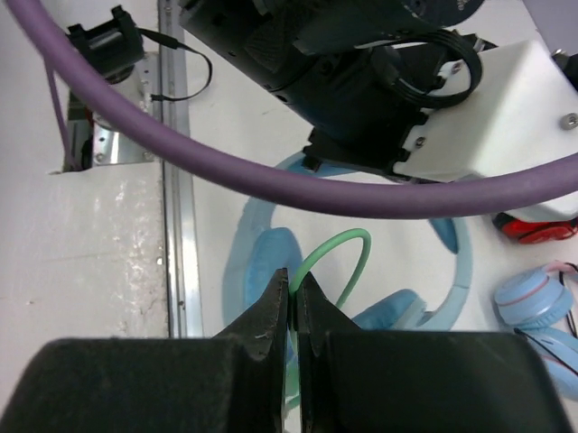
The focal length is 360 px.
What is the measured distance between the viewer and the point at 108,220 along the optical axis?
0.455 meters

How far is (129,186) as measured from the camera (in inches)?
18.68

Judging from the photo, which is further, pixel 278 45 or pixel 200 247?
pixel 200 247

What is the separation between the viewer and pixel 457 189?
0.067 meters

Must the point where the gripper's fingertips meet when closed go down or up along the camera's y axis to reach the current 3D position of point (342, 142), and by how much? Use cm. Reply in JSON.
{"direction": "up", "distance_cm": 6.5}

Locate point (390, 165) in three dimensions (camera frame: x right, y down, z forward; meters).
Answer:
(0.047, -0.026, 0.171)

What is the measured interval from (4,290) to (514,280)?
0.624m

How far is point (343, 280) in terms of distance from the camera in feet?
1.541

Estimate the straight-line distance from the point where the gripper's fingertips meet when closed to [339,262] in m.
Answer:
0.337

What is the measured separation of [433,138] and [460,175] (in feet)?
0.089

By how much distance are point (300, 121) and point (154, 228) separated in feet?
0.884

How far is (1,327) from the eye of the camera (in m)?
0.396

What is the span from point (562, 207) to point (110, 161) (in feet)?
1.647

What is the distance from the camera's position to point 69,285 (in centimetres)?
42.1

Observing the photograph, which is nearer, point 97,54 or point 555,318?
point 97,54

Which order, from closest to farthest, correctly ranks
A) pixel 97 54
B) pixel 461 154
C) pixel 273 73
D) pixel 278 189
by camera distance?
pixel 278 189, pixel 461 154, pixel 273 73, pixel 97 54

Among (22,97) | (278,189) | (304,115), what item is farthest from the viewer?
(22,97)

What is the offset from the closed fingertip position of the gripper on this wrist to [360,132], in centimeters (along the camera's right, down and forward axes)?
(3.6, -6.7, 3.1)

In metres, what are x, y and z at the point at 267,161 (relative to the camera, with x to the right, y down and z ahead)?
(-0.038, -0.085, 0.521)

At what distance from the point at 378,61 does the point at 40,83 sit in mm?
563

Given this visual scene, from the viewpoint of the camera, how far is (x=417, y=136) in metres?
0.162

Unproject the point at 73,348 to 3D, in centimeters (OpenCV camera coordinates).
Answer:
(-2.1, 1.2, 3.3)

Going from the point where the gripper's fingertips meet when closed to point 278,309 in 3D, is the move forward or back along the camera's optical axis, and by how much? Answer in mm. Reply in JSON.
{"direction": "back", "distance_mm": 51}

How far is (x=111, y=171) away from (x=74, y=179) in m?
0.048

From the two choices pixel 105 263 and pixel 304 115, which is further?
pixel 105 263

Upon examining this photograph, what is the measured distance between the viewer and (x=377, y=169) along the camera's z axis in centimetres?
17.7

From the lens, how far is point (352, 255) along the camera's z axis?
19.04 inches
